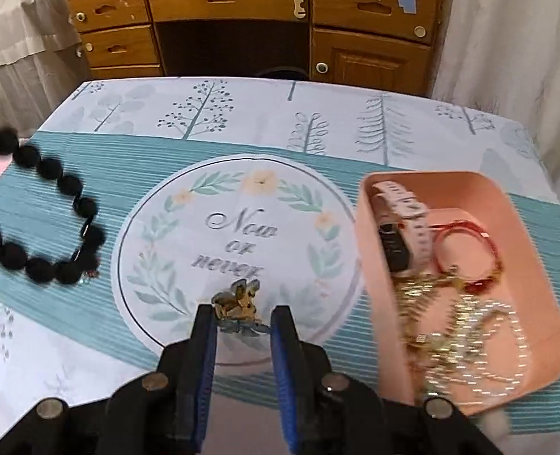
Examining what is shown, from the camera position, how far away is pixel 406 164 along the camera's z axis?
32.3cm

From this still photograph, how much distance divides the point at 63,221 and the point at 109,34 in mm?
998

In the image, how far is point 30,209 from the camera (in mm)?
297

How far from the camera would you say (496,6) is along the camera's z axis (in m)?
0.399

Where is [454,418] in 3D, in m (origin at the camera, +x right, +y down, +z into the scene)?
(0.040, 0.042, 0.062)

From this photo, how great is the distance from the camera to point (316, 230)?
0.277m

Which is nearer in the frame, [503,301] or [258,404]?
[258,404]

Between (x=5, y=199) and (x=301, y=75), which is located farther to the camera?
(x=301, y=75)

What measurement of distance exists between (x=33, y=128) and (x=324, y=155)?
5.003ft

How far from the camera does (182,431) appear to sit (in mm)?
63

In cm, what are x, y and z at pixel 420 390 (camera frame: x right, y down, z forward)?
(9.3, 10.4, 19.3)

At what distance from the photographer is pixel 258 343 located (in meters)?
0.222

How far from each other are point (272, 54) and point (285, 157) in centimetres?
110.0

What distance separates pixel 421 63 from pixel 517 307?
32.24 inches

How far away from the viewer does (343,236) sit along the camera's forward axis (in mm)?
273

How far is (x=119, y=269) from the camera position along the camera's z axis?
0.837 feet

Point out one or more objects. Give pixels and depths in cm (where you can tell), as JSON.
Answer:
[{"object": "wooden desk", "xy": [258, 4], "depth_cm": 80.8}, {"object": "pink tray", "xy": [527, 288], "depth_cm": 20.9}, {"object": "small gold-and-teal brooch", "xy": [238, 302]}, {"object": "watch", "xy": [403, 225]}, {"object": "red string bracelet", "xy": [468, 248]}]

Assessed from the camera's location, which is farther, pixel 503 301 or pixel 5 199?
pixel 5 199
